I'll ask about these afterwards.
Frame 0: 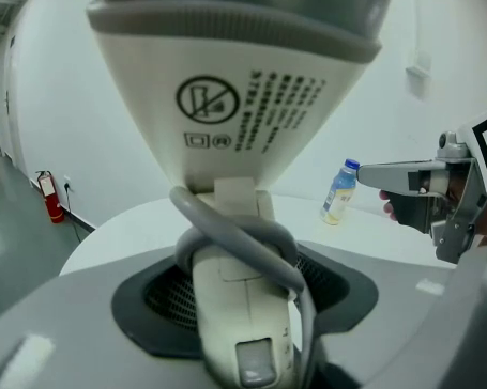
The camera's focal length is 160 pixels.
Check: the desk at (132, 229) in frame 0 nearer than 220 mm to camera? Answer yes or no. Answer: No
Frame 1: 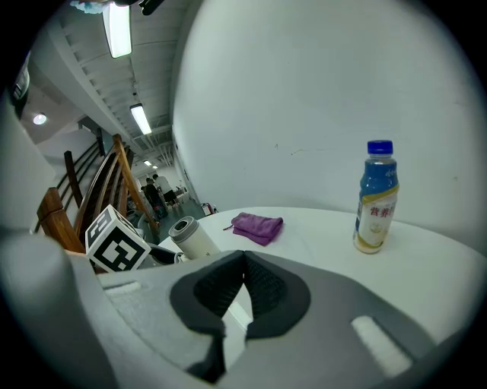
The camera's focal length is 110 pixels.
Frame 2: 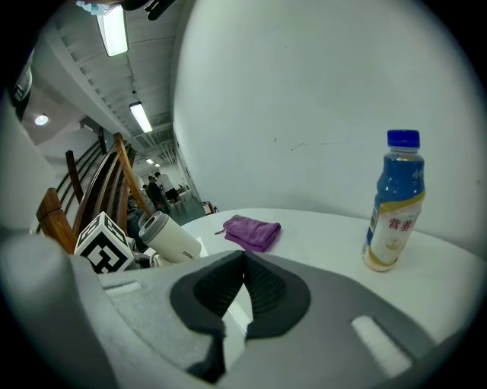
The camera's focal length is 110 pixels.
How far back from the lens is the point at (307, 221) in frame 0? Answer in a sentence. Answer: The z-distance from the camera to the point at (307, 221) in frame 0 is 471 mm.
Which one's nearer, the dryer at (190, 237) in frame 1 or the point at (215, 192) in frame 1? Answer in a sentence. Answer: Weighing the dryer at (190, 237) in frame 1 against the point at (215, 192) in frame 1 for camera distance, the nearer is the dryer at (190, 237) in frame 1.
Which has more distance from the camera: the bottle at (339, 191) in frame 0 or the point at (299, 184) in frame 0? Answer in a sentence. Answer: Between the point at (299, 184) in frame 0 and the bottle at (339, 191) in frame 0, the object deeper in the scene is the point at (299, 184) in frame 0.
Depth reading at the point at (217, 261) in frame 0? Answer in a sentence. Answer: The distance between the lens and the point at (217, 261) in frame 0 is 74 mm.
